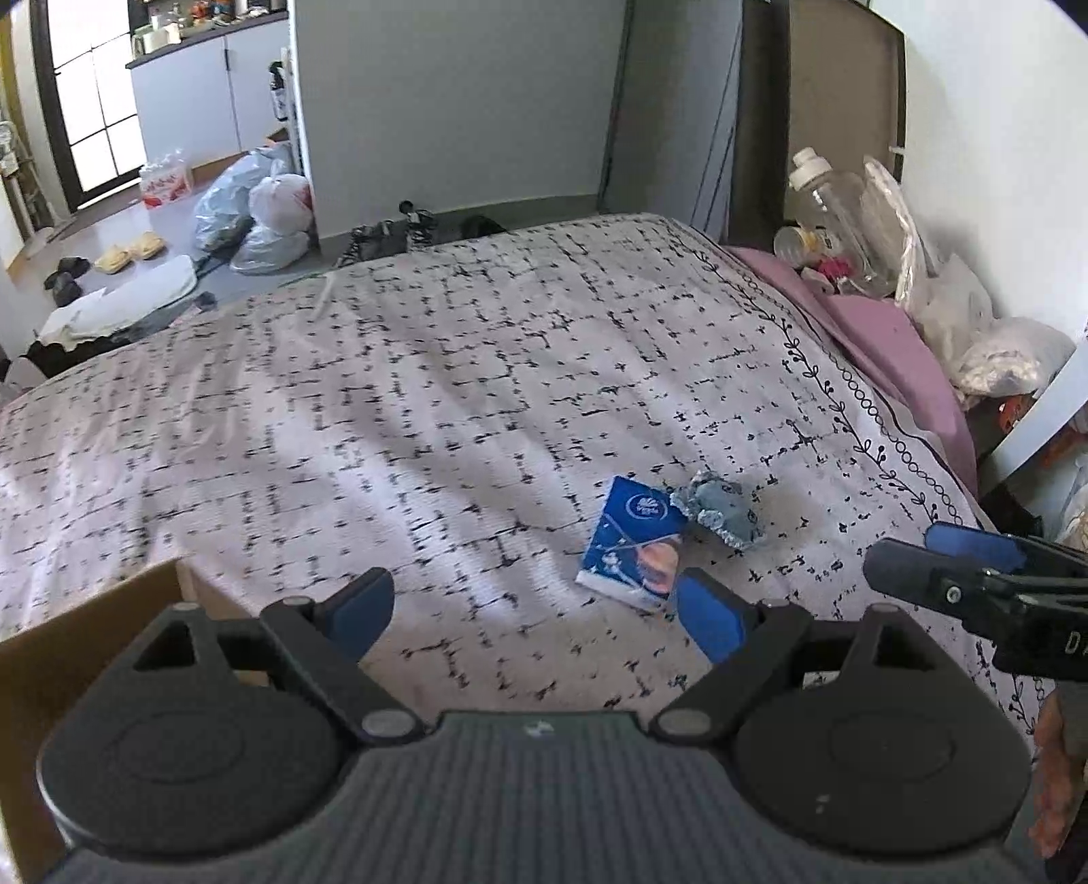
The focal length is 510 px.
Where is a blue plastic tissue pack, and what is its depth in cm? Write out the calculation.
Position in the image: (632, 557)
Opposite edges: (595, 528), (679, 561)
Apparent span = √((679 - 595)² + (561 - 528)²) = 90 px
Physical span ≈ 5.1 cm
Distance = focal length · physical span / apparent span = 510 · 5.1 / 90 = 28.9 cm
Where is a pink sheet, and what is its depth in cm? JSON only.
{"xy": [874, 332], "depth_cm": 46.4}
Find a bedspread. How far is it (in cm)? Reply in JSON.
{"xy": [436, 415], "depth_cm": 35.7}
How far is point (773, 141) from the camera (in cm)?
52.8
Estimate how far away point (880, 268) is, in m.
0.560
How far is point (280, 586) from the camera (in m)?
0.265
